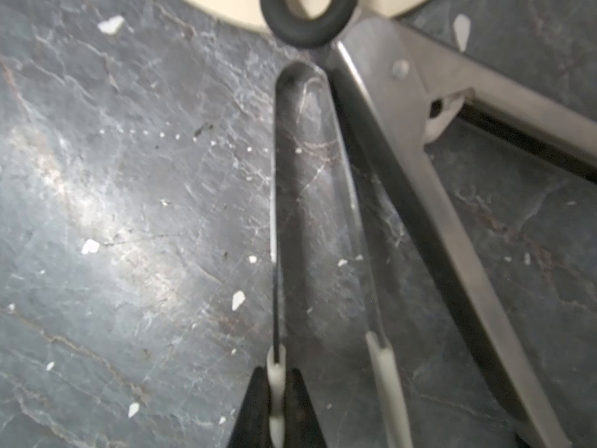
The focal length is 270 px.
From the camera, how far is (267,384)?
0.279 feet

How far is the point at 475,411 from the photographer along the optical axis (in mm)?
112

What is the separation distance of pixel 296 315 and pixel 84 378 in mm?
78

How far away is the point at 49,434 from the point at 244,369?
3.01 inches

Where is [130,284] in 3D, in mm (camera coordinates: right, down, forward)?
(-57, 19, 87)

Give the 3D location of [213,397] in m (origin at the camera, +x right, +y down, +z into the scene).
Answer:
(-0.032, 0.060, 0.098)

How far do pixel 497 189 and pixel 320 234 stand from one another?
0.06m

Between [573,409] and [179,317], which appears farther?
[573,409]

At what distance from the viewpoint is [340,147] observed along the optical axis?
86mm

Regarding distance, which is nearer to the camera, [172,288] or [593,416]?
[172,288]

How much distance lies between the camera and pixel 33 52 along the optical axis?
0.07m

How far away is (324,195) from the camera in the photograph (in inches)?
3.48

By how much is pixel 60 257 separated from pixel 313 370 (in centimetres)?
9.4

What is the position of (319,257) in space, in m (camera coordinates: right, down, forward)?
(0.007, 0.011, 0.092)

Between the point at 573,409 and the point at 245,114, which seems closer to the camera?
the point at 245,114

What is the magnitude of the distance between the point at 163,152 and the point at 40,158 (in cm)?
3.6

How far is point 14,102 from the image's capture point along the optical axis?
73 millimetres

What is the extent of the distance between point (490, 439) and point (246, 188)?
0.448ft

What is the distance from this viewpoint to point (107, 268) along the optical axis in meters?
0.09

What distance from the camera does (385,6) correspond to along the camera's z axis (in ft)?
0.25

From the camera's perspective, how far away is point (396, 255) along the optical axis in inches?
3.75
